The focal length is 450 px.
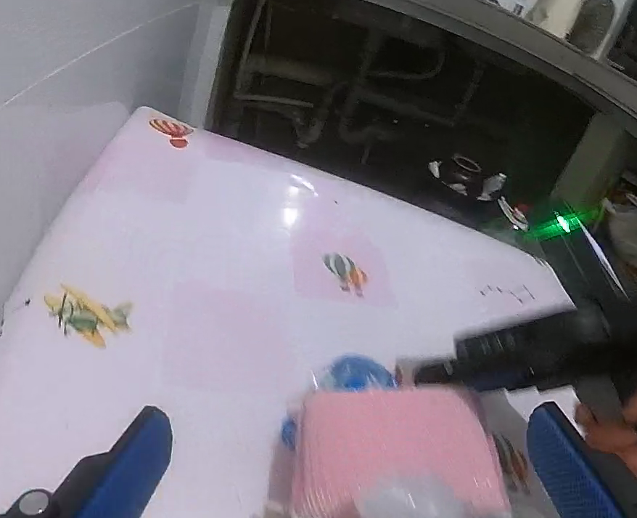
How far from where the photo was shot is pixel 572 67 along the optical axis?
991mm

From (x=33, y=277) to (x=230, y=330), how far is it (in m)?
0.161

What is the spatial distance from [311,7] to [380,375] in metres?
1.368

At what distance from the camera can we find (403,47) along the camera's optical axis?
49.99 inches

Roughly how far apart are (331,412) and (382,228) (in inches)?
11.50

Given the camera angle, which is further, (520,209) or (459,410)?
(520,209)

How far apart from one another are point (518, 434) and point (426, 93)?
4.163 feet

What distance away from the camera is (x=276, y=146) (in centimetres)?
161.9

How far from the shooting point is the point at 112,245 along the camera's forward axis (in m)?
0.341

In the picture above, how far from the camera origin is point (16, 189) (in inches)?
11.04

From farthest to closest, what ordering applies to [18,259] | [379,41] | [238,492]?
[379,41]
[18,259]
[238,492]

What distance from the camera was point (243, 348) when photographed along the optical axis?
0.305 m

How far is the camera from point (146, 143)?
0.481 metres

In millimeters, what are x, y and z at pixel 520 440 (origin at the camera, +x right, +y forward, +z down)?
(158, 304, 142)

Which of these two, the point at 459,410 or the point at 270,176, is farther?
the point at 270,176

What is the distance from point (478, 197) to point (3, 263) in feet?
3.842

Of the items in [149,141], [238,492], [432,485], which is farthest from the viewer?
[149,141]

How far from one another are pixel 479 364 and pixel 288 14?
1.427 m

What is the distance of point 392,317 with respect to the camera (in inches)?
14.84

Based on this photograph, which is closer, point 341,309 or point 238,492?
point 238,492

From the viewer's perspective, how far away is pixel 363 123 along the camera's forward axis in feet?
4.785

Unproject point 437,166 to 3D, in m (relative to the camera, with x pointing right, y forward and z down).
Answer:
(0.342, 1.254, -0.275)

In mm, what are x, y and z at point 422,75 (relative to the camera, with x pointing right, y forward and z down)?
(324, 1322, -594)
